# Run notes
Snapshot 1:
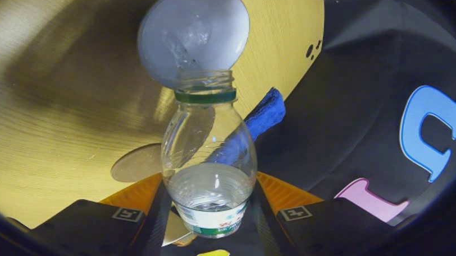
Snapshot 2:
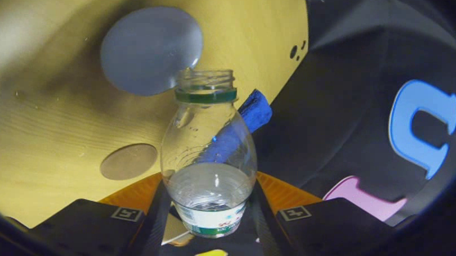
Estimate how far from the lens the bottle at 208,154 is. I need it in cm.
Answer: 9.7 cm
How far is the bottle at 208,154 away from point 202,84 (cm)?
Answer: 4.5 cm
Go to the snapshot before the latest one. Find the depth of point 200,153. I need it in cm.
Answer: 9.6 cm
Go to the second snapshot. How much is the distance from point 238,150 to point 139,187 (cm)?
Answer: 8.2 cm
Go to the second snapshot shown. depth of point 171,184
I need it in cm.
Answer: 10.6 cm
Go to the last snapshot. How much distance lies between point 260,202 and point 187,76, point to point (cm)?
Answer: 10.2 cm
